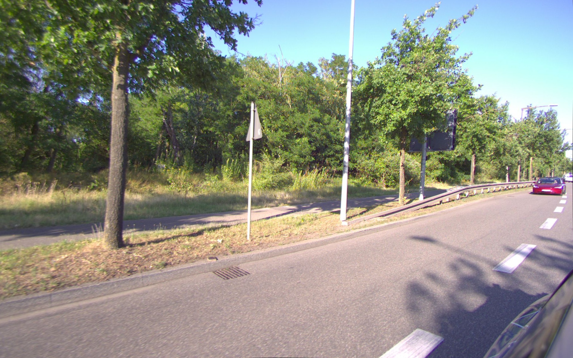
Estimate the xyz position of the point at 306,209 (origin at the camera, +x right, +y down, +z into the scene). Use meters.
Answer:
(0.88, 1.21, 11.07)

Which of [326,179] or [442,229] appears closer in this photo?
[442,229]

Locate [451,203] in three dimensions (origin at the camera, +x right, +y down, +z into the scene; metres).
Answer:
(7.90, 1.26, 13.88)

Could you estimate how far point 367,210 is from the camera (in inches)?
437

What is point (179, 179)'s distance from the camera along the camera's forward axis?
1506 cm

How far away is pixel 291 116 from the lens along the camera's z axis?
784 inches

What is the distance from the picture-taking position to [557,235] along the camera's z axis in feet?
24.9

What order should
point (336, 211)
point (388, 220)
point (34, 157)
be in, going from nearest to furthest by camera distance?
point (388, 220)
point (336, 211)
point (34, 157)

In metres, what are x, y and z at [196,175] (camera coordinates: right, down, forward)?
(-5.11, -0.02, 17.50)

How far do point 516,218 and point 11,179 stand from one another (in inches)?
777

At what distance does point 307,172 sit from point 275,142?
127 inches

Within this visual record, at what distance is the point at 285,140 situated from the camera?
20443mm

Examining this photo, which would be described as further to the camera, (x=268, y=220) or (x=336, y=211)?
(x=336, y=211)

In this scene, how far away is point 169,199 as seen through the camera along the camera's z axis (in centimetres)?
1088

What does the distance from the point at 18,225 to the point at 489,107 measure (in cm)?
2534

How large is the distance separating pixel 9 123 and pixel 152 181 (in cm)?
761

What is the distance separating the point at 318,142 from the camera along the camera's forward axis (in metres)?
21.2

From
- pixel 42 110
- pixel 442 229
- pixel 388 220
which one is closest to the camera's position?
pixel 442 229

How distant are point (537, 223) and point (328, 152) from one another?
45.9ft

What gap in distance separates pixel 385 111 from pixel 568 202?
1425 centimetres

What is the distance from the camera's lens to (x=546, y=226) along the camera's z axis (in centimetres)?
877

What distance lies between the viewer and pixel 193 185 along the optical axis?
49.8 ft

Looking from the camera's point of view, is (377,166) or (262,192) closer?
(262,192)
